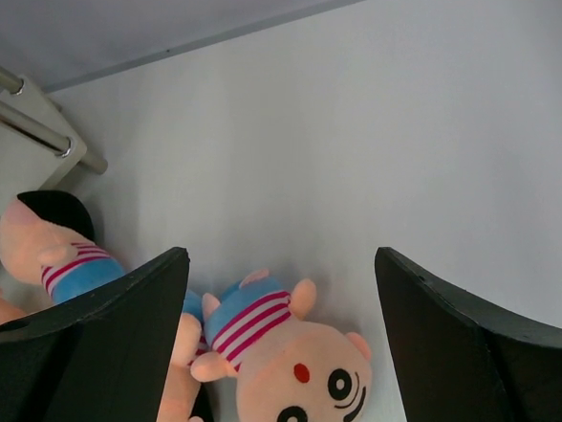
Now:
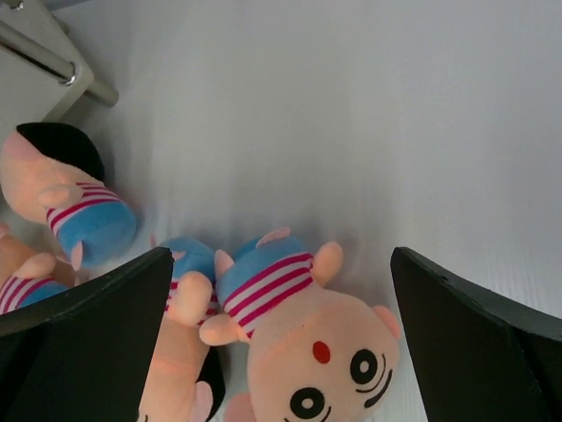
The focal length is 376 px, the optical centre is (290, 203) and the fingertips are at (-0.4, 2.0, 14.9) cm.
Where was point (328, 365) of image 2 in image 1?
[308, 384]
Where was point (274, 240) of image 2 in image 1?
[255, 280]
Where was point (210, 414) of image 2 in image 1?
out of view
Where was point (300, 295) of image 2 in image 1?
[280, 327]
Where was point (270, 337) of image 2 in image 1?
[256, 364]
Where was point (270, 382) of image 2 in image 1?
[258, 405]
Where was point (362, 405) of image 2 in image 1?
[341, 420]
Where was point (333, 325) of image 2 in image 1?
[310, 349]
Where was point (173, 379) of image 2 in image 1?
[169, 416]
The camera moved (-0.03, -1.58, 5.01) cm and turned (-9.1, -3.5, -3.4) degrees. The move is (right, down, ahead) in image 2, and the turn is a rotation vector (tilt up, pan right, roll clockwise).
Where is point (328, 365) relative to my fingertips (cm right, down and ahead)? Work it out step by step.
Same point in image 1: (308, 384)
Lens distortion: small
Without the rotation = (308, 384) rotated by (9.1, 3.5, 3.4) degrees = (321, 317)
Parallax in y = 317 - 365 = -48 px
Pixels from centre = 317 - 203 = 114 px
Depth = (focal length · move down - pixels from centre · move ahead) / parallax = (376 · (-1.58) - 114 · 5.01) / (-48) = (-594.08 - 571.14) / (-48) = -1165.22 / (-48) = 24.3 cm
Right of the camera = (x - centre x) · depth / focal length = (328 - 290) · 24.3 / 376 = 2.5 cm
Down from the camera = (y - centre y) · depth / focal length = (365 - 203) · 24.3 / 376 = 10.5 cm
Offset = (right, down, depth) - fingertips = (2.5, 10.5, 24.3) - (-0.4, 2.0, 14.9) = (2.9, 8.5, 9.4) cm
Would closing now pinch that exact spot? no
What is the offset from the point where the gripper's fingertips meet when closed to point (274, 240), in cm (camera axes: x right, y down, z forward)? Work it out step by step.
Same point in image 1: (255, 280)
Lens distortion: small
Without the rotation = (255, 280) rotated by (9.1, 3.5, 3.4) degrees = (276, 218)
Parallax in y = 218 - 240 = -22 px
Pixels from centre = 218 - 203 = 15 px
Depth = (focal length · move down - pixels from centre · move ahead) / parallax = (376 · (-1.58) - 15 · 5.01) / (-22) = (-594.08 - 75.15) / (-22) = -669.23 / (-22) = 30.4 cm
Right of the camera = (x - centre x) · depth / focal length = (274 - 290) · 30.4 / 376 = -1.3 cm
Down from the camera = (y - centre y) · depth / focal length = (240 - 203) · 30.4 / 376 = 3.0 cm
Offset = (right, down, depth) - fingertips = (-1.3, 3.0, 30.4) - (-0.4, 2.0, 14.9) = (-0.9, 1.0, 15.5) cm
Would closing now pinch that exact spot? no
